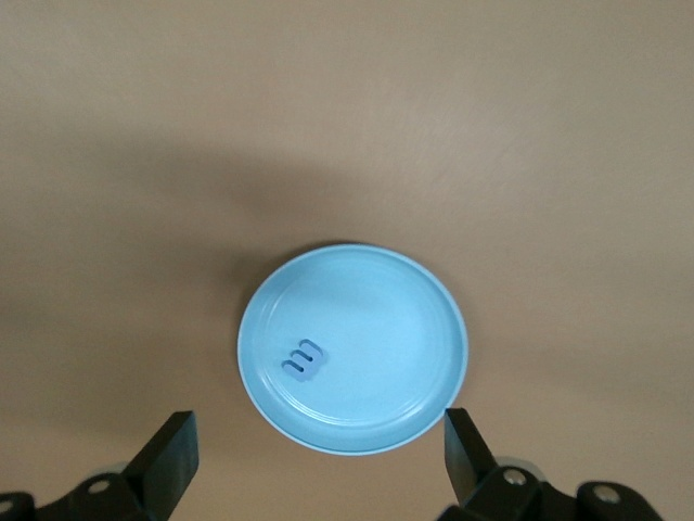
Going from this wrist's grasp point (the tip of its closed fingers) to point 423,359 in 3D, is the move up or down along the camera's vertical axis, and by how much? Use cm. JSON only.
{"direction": "down", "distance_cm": 2.8}

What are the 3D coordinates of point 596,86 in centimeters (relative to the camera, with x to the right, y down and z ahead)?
(19.5, -13.9, 32.7)

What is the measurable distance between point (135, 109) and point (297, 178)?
0.463ft

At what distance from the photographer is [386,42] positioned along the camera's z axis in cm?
32.2

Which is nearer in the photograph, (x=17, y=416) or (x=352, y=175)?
(x=352, y=175)

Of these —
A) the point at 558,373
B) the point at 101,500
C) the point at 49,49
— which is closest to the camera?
the point at 101,500

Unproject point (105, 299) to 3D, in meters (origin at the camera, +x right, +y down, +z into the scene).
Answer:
(-0.219, 0.033, 0.374)

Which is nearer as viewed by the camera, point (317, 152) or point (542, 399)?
point (317, 152)

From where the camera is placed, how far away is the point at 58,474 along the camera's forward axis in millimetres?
419

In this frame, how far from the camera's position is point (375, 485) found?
41.7 cm

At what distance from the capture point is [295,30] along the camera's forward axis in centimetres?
32.0

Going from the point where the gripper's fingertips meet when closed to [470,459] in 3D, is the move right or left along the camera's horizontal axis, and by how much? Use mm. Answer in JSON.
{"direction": "right", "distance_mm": 44}

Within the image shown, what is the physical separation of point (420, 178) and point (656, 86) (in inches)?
7.75

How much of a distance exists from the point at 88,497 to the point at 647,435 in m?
0.475

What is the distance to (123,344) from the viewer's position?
1.259ft

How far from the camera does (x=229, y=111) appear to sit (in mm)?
335

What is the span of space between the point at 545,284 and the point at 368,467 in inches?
9.57

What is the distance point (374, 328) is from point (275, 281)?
0.096 metres

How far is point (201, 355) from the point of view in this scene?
386 millimetres

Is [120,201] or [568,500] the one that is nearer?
[568,500]

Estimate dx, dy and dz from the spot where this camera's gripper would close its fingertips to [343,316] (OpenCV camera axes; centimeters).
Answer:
(0.5, -1.2, 20.5)

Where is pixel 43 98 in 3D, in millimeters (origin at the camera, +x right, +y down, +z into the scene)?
(-245, -132, 334)

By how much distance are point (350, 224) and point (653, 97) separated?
0.853 ft

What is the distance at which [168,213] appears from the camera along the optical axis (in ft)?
1.164

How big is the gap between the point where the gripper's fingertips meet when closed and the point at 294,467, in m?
0.291

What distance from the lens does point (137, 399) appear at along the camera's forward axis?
39.8 centimetres

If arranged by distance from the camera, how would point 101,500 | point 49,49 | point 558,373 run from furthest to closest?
point 558,373
point 49,49
point 101,500
